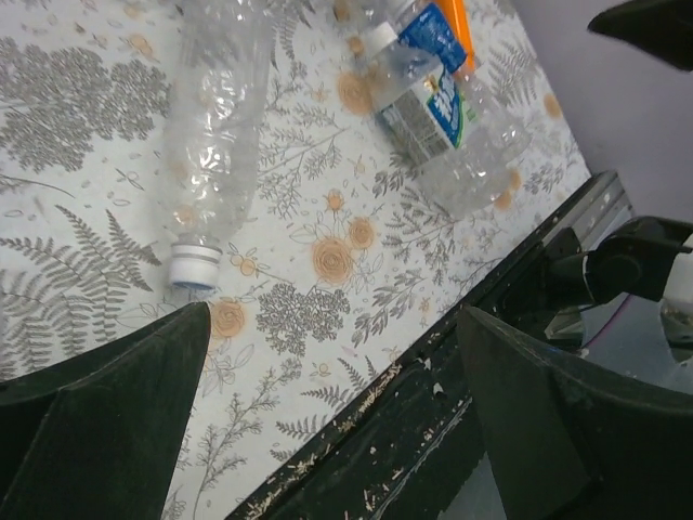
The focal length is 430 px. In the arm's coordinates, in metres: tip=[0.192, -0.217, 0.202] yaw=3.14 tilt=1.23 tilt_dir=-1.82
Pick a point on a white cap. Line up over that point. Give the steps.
White cap: at (193, 270)
Where the gripper would land: (190, 348)
Error right in the picture ≈ -0.015 m
Error up in the picture ≈ 0.044 m
Picture right, in the arm's axes = (cos(yaw), sin(yaw)) = (cos(3.14), sin(3.14)) = (-1.000, 0.002)
Picture up, in the arm's axes = (-sin(yaw), cos(yaw)) = (-0.002, -1.000)
Move = error right × picture right + error up × picture up = -0.015 × (-1.000, 0.002) + 0.044 × (-0.002, -1.000) = (0.015, -0.044) m
New position = tip + move = (0.192, -0.217) + (0.015, -0.044) = (0.207, -0.261) m
Distance to move = √(0.015² + (-0.044)²) = 0.046 m
Lined up before the move (within 0.02 m)? 0.046 ≥ 0.02, so no
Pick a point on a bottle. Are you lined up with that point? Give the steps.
Bottle: at (220, 86)
Where the gripper would land: (190, 348)
Error right in the picture ≈ -0.010 m, ignoring height (the point only appears right of the landing spot because of the viewpoint)
Error up in the picture ≈ 0.176 m
Picture right, in the arm's axes = (cos(yaw), sin(yaw)) = (cos(3.14), sin(3.14)) = (-1.000, 0.002)
Picture up, in the arm's axes = (-sin(yaw), cos(yaw)) = (-0.002, -1.000)
Move = error right × picture right + error up × picture up = -0.010 × (-1.000, 0.002) + 0.176 × (-0.002, -1.000) = (0.010, -0.176) m
New position = tip + move = (0.192, -0.217) + (0.010, -0.176) = (0.202, -0.393) m
Distance to move = √(0.010² + (-0.176)²) = 0.176 m
Lined up (within 0.02 m)? 0.176 ≥ 0.02, so no
